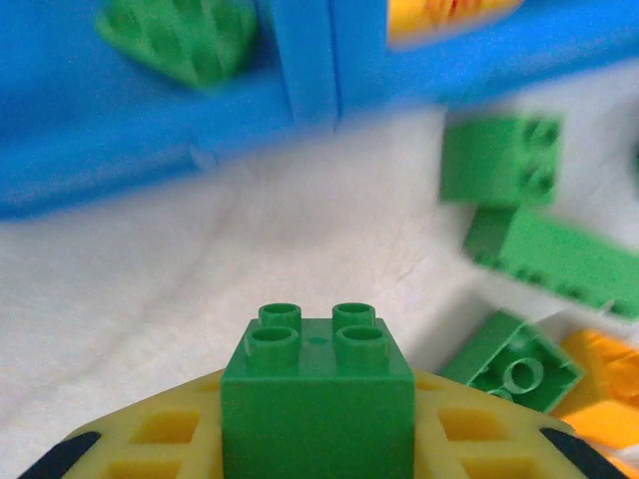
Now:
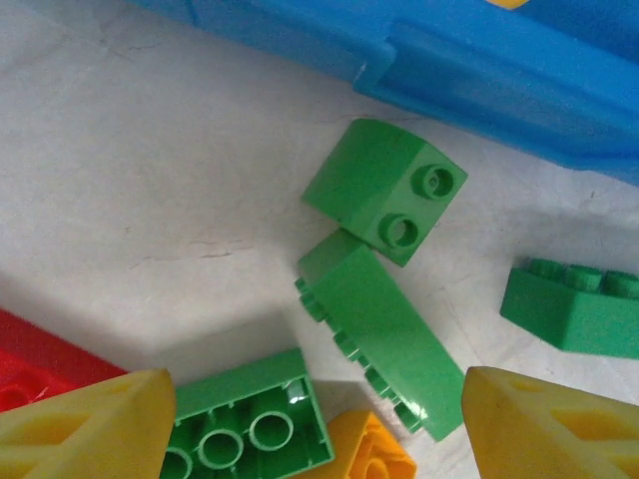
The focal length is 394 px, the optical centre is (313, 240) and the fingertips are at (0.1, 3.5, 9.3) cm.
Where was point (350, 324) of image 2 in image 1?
[540, 267]
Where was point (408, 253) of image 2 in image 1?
[552, 193]
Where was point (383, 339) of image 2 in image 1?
[571, 265]
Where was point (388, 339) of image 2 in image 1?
[575, 263]
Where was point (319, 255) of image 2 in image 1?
[483, 232]
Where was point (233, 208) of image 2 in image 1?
[397, 236]
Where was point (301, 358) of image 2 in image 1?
[508, 315]
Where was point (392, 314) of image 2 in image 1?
[567, 243]
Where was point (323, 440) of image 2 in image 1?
[563, 364]
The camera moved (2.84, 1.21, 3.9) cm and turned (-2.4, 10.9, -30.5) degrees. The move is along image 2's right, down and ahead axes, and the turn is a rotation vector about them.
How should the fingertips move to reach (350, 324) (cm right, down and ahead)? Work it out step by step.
In image 1: (540, 267)
Lens distortion: small
With the camera's turn undone = (540, 267) rotated by (2.4, -10.9, 30.5) degrees = (415, 333)
Shift in x = 415 − 350 = 65 px
Pixels from centre = 415 − 313 = 102 px
Depth = (focal length × move right − pixels from centre × move ahead) / shift = (394 × 2.84 − 102 × 3.9) / 65 = (1118.96 − 397.8) / 65 = 721.16 / 65 = 11.1 cm
Right of the camera = (x − centre x) × depth / focal length = (350 − 313) × 11.1 / 394 = 1.0 cm
Down from the camera = (y − centre y) × depth / focal length = (324 − 240) × 11.1 / 394 = 2.4 cm
From the fingertips = (right, down, depth) − fingertips = (1.0, 2.4, 11.1) − (0.1, 3.5, 9.3) = (0.9, -1.1, 1.8) cm
If I closed now, would that point be between the fingertips? no
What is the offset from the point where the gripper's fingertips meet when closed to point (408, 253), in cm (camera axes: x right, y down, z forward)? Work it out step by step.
In image 1: (552, 193)
Lens distortion: small
With the camera's turn undone = (552, 193) rotated by (2.4, -10.9, 30.5) degrees = (458, 280)
Shift in x = 458 − 408 = 50 px
Pixels from centre = 458 − 313 = 145 px
Depth = (focal length × move right − pixels from centre × move ahead) / shift = (394 × 2.84 − 145 × 3.9) / 50 = (1118.96 − 565.5) / 50 = 553.46 / 50 = 11.1 cm
Right of the camera = (x − centre x) × depth / focal length = (408 − 313) × 11.1 / 394 = 2.7 cm
Down from the camera = (y − centre y) × depth / focal length = (253 − 240) × 11.1 / 394 = 0.4 cm
From the fingertips = (right, down, depth) − fingertips = (2.7, 0.4, 11.1) − (0.1, 3.5, 9.3) = (2.6, -3.1, 1.8) cm
If I closed now, would that point be between the fingertips? no
